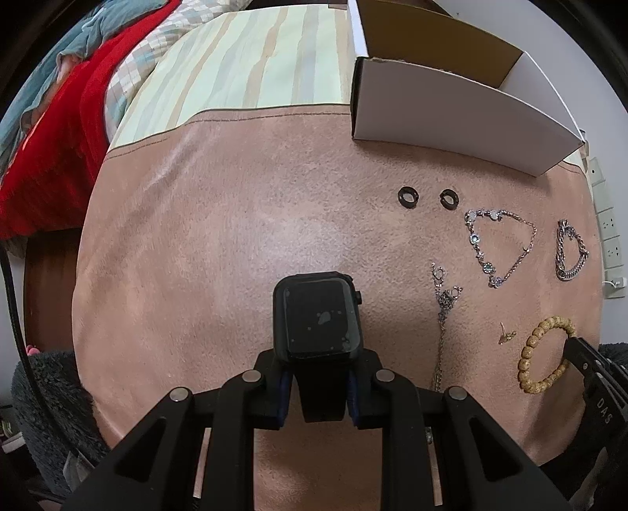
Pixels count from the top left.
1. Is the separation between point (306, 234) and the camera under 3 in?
No
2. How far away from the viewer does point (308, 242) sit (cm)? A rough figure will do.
14
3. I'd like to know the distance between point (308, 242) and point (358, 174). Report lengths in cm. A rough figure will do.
6
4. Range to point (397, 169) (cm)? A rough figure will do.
14
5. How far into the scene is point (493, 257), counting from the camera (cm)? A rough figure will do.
13
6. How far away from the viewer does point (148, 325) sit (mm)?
138
